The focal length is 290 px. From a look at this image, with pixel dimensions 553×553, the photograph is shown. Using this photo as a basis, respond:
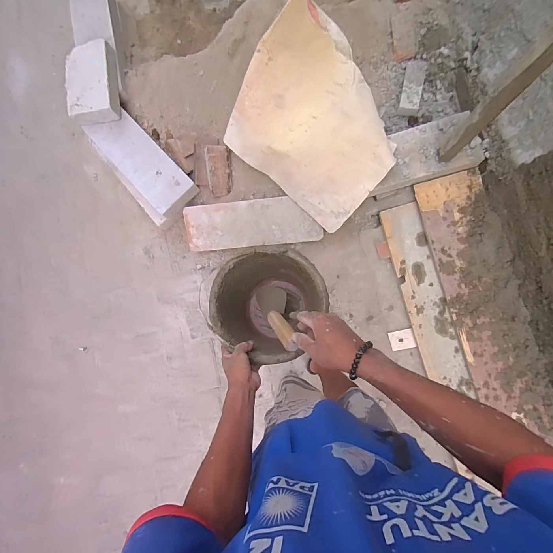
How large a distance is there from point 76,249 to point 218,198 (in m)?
0.688

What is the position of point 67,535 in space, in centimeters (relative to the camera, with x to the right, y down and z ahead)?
(-83.2, 103.2, 114.7)

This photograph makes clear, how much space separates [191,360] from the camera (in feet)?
3.942

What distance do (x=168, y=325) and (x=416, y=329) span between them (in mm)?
1003

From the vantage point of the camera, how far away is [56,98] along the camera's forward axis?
4.375 feet

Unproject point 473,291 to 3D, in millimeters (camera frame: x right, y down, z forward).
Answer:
(717, 55, 1049)

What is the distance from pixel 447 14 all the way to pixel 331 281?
1.101 metres

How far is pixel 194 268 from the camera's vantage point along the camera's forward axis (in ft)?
4.144

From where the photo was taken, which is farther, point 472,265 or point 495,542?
point 472,265

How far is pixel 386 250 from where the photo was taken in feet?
3.776

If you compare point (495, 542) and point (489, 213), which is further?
point (489, 213)

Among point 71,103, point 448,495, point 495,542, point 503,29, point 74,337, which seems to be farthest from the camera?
point 74,337

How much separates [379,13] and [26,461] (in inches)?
90.61

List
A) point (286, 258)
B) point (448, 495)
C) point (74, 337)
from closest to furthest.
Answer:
point (448, 495), point (286, 258), point (74, 337)

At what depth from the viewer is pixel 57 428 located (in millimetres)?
1240

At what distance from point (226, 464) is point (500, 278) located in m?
1.093

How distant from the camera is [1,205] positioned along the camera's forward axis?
1244 millimetres

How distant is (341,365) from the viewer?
1.285ft

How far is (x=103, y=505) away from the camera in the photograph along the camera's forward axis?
1.184m

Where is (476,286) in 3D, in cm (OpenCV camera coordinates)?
(72.8, 3.7, 104.8)

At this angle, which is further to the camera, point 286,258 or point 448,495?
point 286,258

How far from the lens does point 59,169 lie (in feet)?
4.282

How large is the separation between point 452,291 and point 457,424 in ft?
2.789
